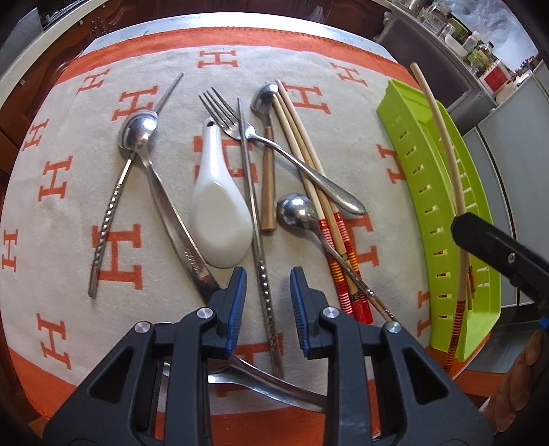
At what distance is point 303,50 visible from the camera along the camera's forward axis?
0.230 m

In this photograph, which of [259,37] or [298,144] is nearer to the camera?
[298,144]

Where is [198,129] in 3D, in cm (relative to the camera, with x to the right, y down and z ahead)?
(-5.9, -7.1, 15.9)

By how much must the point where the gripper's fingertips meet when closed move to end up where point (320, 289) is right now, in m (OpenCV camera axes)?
(0.036, 0.016, 0.007)

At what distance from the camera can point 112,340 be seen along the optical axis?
9.9 centimetres

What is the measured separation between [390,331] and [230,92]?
21.8 cm

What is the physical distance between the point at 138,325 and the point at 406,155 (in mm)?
249

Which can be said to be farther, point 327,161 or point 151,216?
point 327,161

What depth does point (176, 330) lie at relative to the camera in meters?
0.069

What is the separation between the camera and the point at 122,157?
140 mm

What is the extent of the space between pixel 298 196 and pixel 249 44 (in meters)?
0.230

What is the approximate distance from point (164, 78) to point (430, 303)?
0.359 meters

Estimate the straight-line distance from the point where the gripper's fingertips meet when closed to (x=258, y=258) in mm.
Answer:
11

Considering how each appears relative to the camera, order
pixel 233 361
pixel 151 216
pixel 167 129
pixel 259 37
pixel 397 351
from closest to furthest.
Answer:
pixel 397 351
pixel 233 361
pixel 151 216
pixel 167 129
pixel 259 37

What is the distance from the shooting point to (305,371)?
4.60 inches

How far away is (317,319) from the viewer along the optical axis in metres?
0.077

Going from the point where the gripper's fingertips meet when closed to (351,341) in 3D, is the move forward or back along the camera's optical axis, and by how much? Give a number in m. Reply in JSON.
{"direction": "back", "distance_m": 0.070}

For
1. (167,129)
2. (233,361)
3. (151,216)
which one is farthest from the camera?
(167,129)

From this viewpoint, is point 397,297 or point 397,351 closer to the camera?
point 397,351

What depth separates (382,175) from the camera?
17.9 cm

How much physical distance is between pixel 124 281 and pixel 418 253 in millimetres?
246

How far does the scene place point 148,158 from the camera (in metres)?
0.133

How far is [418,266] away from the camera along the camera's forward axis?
6.22 inches

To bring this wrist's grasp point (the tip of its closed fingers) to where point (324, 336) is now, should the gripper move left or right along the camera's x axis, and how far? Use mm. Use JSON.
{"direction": "right", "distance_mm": 22}

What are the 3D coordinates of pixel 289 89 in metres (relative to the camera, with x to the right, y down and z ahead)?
(0.021, -0.133, 0.193)

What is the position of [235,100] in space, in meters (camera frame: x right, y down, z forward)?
(-0.031, -0.107, 0.175)

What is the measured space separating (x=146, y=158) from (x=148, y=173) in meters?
0.011
